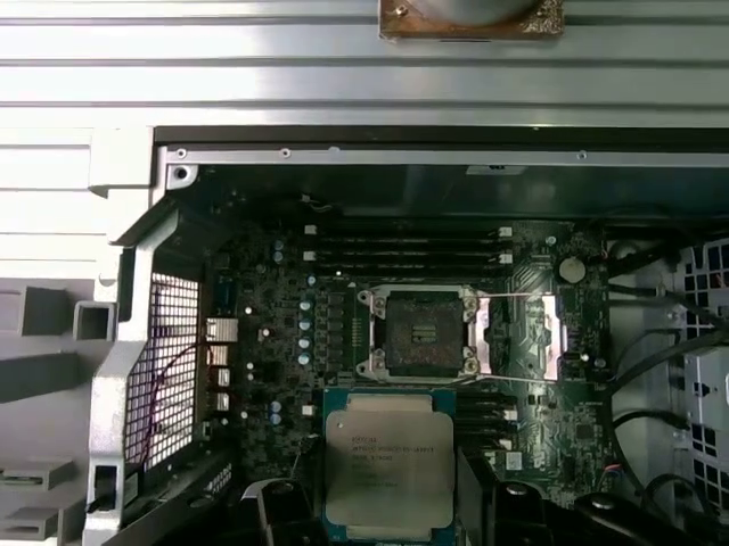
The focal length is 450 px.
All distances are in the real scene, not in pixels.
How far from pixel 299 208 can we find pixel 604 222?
0.24 meters

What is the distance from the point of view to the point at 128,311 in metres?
0.22

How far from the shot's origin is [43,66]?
40.3 cm

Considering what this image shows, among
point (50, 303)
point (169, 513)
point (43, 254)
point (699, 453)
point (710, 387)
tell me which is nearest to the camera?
point (169, 513)

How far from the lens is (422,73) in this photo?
38.9 centimetres

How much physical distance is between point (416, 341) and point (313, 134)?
0.19 metres

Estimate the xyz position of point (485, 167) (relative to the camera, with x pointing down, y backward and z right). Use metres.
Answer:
(-0.060, -0.244, 0.067)

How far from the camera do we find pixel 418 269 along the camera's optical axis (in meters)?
0.35

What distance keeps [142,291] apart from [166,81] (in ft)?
0.85

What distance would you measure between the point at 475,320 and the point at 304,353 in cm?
13.3

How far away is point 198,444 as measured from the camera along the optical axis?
31.5 centimetres

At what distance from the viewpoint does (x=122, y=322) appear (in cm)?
22.1

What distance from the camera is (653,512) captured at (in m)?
0.31

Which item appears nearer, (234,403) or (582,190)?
(582,190)

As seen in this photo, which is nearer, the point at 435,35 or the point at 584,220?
the point at 584,220

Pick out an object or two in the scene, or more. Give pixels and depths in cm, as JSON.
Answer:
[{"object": "socket", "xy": [417, 334], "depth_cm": 34.8}]

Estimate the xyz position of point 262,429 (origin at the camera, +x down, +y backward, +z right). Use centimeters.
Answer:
(11.6, -34.6, -7.6)

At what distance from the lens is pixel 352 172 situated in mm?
237
